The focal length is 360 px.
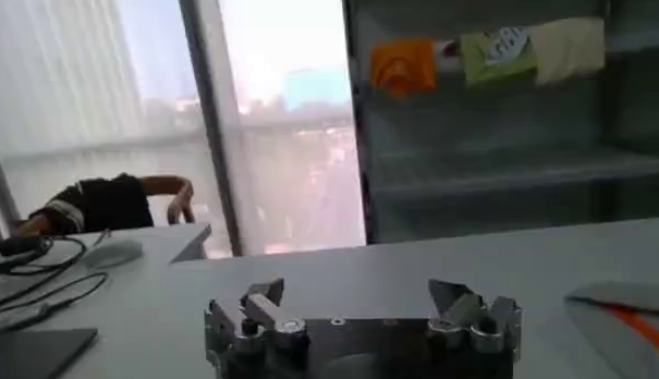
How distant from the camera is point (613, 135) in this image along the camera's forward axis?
1295mm

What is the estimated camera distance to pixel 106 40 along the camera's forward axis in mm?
1722

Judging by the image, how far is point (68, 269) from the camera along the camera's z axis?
65.7 cm

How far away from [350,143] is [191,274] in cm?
119.8

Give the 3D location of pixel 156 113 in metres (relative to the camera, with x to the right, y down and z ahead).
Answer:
(-0.855, -0.373, 1.791)

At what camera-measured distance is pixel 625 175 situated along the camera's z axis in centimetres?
105.4

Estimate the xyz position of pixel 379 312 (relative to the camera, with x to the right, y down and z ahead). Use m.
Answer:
(0.059, 0.143, 0.415)

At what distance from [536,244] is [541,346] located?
0.762ft

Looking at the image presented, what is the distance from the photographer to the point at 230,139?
1.76 metres

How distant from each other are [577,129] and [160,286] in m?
1.54

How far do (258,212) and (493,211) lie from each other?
110.6 centimetres

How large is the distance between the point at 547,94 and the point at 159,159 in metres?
1.78

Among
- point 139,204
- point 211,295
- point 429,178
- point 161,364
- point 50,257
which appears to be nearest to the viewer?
point 161,364

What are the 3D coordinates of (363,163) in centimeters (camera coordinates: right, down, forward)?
(9.5, -7.1, 100.8)

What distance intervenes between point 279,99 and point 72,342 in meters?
1.40

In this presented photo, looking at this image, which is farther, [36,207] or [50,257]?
[36,207]

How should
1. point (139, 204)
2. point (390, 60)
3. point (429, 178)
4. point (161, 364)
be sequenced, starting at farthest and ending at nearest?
point (139, 204) > point (429, 178) > point (390, 60) > point (161, 364)

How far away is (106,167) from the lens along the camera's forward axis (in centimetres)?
188.7

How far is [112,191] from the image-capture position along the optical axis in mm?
1580

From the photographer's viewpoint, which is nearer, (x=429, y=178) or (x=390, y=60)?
(x=390, y=60)

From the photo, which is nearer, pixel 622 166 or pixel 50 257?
pixel 50 257

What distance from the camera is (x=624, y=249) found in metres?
0.47

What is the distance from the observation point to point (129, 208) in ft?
5.29
